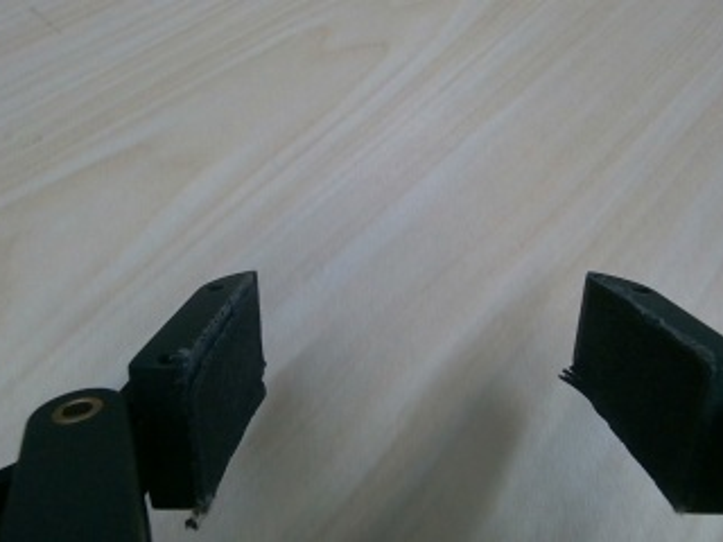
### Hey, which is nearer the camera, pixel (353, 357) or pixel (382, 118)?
pixel (353, 357)

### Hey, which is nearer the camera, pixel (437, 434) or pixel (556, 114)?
pixel (437, 434)

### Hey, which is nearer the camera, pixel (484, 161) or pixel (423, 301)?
pixel (423, 301)

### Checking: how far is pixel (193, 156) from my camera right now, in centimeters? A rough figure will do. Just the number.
15

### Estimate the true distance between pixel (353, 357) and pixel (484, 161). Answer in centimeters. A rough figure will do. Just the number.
8

